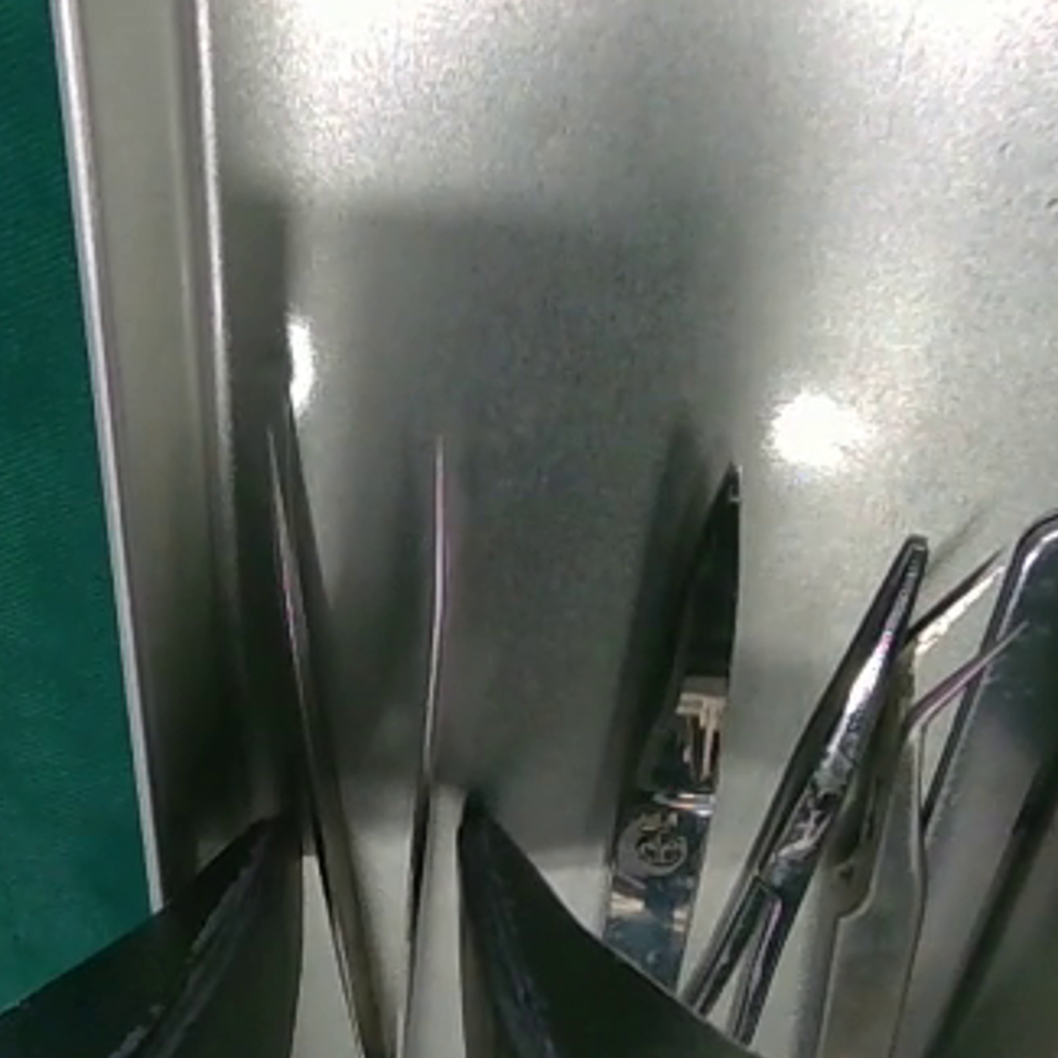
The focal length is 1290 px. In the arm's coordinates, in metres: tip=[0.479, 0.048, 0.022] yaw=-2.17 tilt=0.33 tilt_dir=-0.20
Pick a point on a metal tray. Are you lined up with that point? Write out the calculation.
Metal tray: at (948, 216)
Spot straight below the gripper: (383, 842)
Offset right in the picture ≈ 0.047 m
Offset up in the picture ≈ 0.072 m
Picture right, in the arm's axes = (cos(yaw), sin(yaw)) = (cos(-2.17), sin(-2.17)) = (-0.564, -0.826)
Picture up, in the arm's axes = (-sin(yaw), cos(yaw)) = (0.826, -0.564)
Move = offset right × picture right + offset up × picture up = 0.047 × (-0.564, -0.826) + 0.072 × (0.826, -0.564) = (0.033, -0.079) m
Goal = tip + move = (0.479, 0.048) + (0.033, -0.079) = (0.512, -0.031) m
Distance to move = √(0.033² + (-0.079)²) = 0.086 m
Lined up (within 0.02 m)? 0.086 ≥ 0.02, so no
